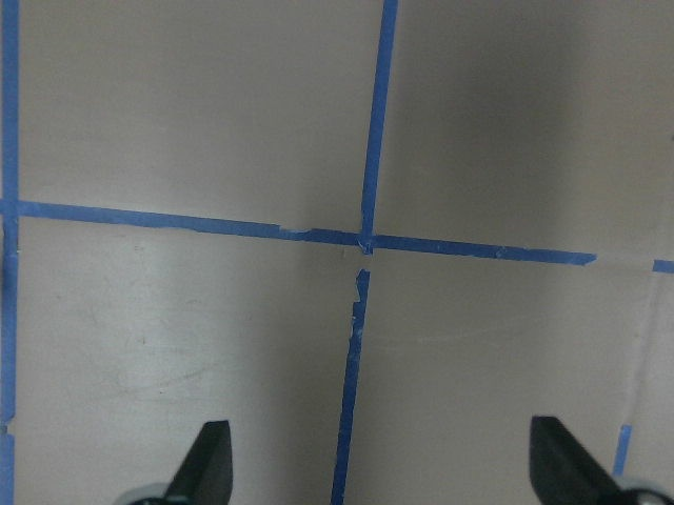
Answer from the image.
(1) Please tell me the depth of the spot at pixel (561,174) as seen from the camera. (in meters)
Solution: 0.372 meters
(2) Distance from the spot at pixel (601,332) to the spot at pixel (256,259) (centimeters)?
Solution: 28.3 centimeters
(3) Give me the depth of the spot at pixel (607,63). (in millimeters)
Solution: 365 millimeters
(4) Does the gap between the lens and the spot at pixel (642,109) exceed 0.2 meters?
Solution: Yep
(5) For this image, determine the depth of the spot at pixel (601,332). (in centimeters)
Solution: 39.7 centimeters
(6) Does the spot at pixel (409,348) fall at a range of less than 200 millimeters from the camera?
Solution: Nope
